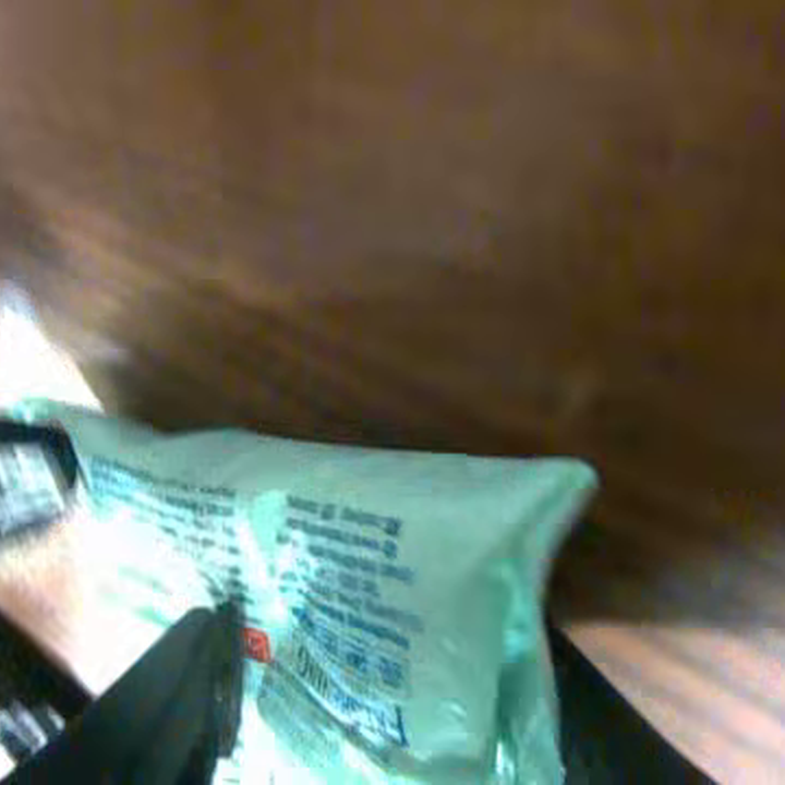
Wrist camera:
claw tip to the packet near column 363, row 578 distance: 1.8 cm.
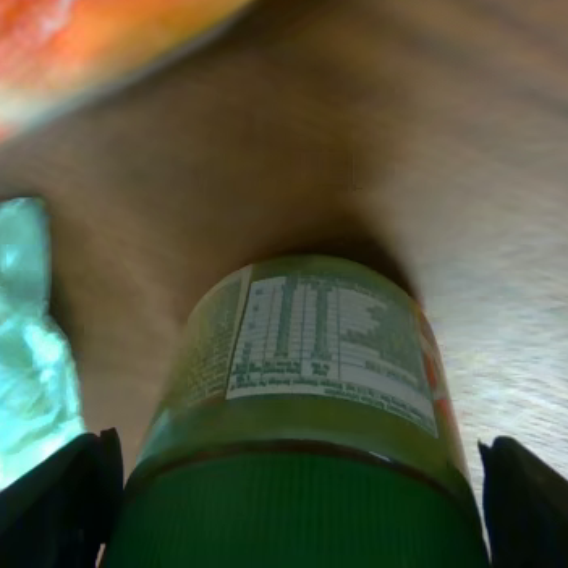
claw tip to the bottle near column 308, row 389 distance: 2.1 cm.
